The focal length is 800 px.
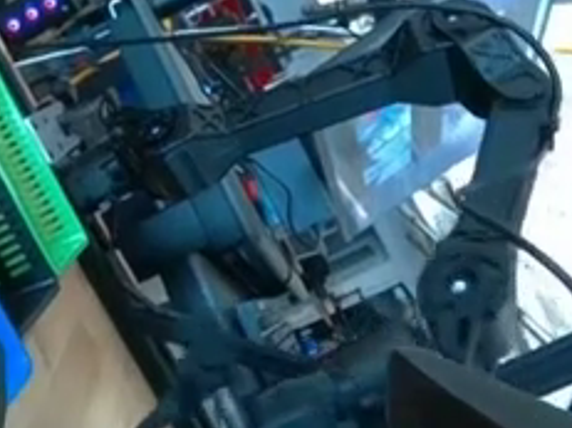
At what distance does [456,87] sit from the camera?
2.320 feet

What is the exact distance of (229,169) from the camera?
0.737 m

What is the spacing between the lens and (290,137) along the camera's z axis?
722 mm

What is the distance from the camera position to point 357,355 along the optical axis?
0.514 m

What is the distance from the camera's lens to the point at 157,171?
731 mm

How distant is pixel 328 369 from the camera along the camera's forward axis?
51.5 cm

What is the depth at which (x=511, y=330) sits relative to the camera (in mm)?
522

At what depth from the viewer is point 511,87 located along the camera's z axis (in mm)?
663

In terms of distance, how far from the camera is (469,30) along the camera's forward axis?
68.9 cm
